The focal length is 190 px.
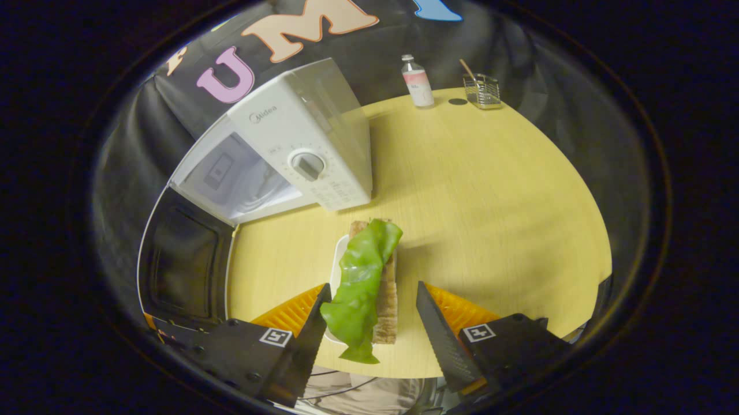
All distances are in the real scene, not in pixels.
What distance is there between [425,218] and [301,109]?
0.722 feet

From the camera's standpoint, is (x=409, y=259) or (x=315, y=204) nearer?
(x=409, y=259)

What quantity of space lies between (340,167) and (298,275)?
206mm

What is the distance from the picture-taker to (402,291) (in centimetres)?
21.0

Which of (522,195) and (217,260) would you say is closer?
(522,195)

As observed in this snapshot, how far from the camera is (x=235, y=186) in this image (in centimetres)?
42.0

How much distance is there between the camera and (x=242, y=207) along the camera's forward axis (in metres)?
0.367

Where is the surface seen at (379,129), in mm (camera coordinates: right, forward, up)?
(21, 431, 236)

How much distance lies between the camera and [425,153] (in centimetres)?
32.9

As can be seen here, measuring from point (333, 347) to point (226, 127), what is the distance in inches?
14.67

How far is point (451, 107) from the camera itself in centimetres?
39.1

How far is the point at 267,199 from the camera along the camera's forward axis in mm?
352

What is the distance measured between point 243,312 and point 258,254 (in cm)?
15.8

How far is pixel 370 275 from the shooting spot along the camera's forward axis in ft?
0.414

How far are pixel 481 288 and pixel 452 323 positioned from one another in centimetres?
12.8

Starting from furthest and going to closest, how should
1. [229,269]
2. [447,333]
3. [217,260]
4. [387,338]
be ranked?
[229,269] > [217,260] > [387,338] > [447,333]

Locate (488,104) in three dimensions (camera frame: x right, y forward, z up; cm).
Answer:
(30.2, 32.2, 31.4)

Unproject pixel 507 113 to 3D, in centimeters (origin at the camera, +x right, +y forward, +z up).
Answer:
(35.3, 30.9, 28.9)

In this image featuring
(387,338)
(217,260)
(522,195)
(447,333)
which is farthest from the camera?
(217,260)

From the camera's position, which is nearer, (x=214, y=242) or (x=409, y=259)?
(x=409, y=259)

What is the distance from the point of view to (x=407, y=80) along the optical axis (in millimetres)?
359

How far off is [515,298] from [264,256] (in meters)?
0.429

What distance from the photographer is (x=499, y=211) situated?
21.5cm
